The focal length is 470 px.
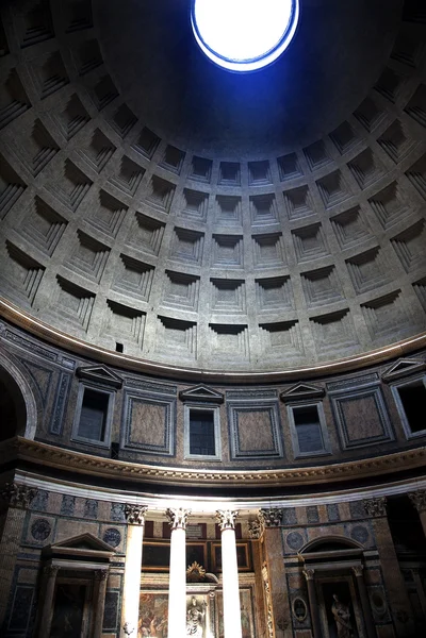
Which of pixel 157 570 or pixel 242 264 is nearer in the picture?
pixel 157 570

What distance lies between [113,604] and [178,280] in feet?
43.8

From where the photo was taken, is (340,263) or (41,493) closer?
(41,493)

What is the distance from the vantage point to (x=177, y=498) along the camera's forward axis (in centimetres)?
1689

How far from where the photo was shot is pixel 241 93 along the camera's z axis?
20.9 m

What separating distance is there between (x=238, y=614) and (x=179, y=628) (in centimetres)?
199

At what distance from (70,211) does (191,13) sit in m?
9.35

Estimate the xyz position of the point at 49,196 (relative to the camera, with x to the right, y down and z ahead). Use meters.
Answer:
(-6.57, -4.95, 18.72)

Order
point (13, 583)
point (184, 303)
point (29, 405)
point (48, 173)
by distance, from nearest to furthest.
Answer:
point (13, 583) < point (29, 405) < point (48, 173) < point (184, 303)

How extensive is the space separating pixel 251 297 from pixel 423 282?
296 inches

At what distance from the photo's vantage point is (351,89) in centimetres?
1980

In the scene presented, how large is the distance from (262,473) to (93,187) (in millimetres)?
13637

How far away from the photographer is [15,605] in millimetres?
12750

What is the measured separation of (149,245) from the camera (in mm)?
21828

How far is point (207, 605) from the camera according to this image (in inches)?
687

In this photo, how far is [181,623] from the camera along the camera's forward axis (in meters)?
14.9

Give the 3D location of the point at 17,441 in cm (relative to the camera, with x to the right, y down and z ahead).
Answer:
(-605, 381, 1441)

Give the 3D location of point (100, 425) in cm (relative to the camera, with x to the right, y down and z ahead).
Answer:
(-424, 404, 1758)

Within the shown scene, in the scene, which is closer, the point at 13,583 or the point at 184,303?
the point at 13,583

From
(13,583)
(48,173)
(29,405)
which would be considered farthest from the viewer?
(48,173)

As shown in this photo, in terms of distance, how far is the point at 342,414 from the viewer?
744 inches

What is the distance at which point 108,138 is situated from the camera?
777 inches

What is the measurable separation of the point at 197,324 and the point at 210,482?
7239 millimetres
